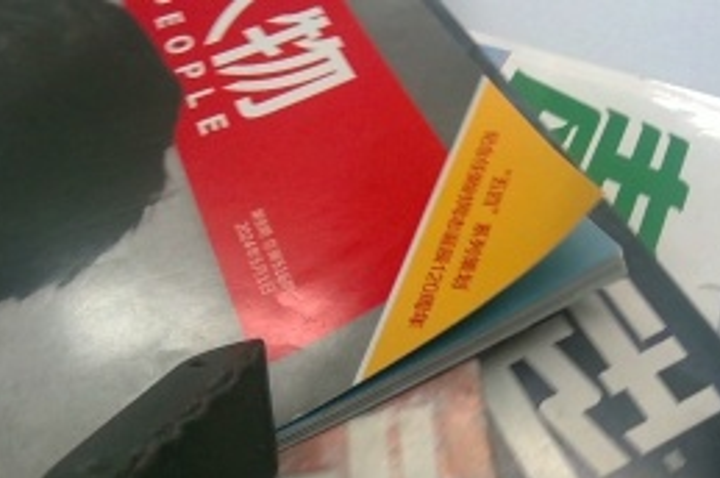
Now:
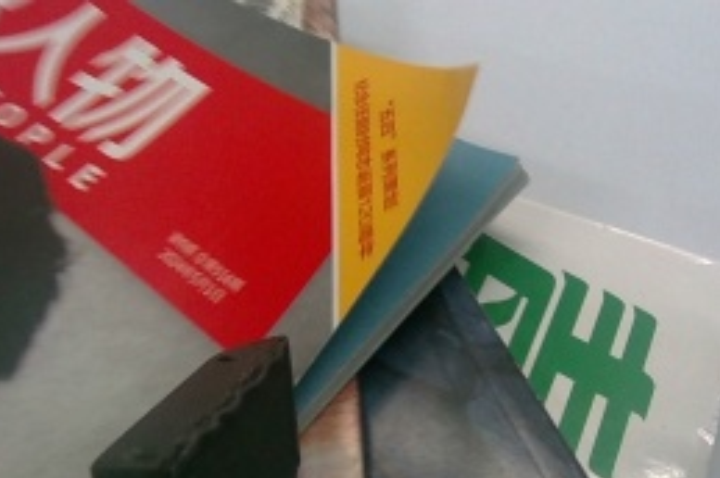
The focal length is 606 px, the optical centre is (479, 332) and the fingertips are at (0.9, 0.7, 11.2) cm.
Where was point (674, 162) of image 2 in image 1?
[697, 46]
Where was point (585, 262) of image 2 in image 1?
[625, 101]
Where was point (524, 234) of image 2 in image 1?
[571, 81]
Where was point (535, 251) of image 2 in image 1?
[582, 92]
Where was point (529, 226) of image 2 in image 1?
[575, 75]
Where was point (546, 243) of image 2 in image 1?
[591, 87]
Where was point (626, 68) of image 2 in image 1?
out of view
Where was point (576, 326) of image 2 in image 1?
[620, 146]
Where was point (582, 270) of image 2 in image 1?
[623, 107]
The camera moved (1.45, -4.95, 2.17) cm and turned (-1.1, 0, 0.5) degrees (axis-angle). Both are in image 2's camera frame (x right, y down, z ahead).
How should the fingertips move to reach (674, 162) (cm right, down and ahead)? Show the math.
In image 1: (697, 46)
Lens distortion: small
With the camera's turn undone = (697, 46) rotated by (1.1, 0, -0.5) degrees = (696, 30)
Shift in y = 30 - 162 = -132 px
Pixels from centre = 30 - 332 = -302 px
Depth = (focal length * move down - pixels from centre * move ahead) / shift = (606 * (-4.95) - (-302) * 2.17) / (-132) = (-2999.7 - (-655.34)) / (-132) = -2344.36 / (-132) = 17.8 cm
Right of the camera = (x - centre x) * depth / focal length = (674 - 479) * 17.8 / 606 = 5.7 cm
Down from the camera = (y - centre y) * depth / focal length = (162 - 332) * 17.8 / 606 = -5.0 cm
From the fingertips = (right, down, depth) - fingertips = (5.7, -5.0, 17.8) - (0.9, 0.7, 11.2) = (4.8, -5.7, 6.6) cm
Is that point where the fingertips would close? no
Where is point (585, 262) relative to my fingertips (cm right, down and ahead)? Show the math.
In image 1: (625, 101)
Lens distortion: small
With the camera's turn undone = (625, 101) rotated by (1.1, 0, -0.5) degrees = (624, 86)
Shift in y = 86 - 262 = -176 px
Pixels from centre = 86 - 332 = -246 px
Depth = (focal length * move down - pixels from centre * move ahead) / shift = (606 * (-4.95) - (-246) * 2.17) / (-176) = (-2999.7 - (-533.82)) / (-176) = -2465.88 / (-176) = 14.0 cm
Right of the camera = (x - centre x) * depth / focal length = (585 - 479) * 14.0 / 606 = 2.4 cm
Down from the camera = (y - centre y) * depth / focal length = (262 - 332) * 14.0 / 606 = -1.6 cm
From the fingertips = (right, down, depth) - fingertips = (2.4, -1.6, 14.0) - (0.9, 0.7, 11.2) = (1.5, -2.3, 2.8) cm
Is that point where the fingertips would close? no
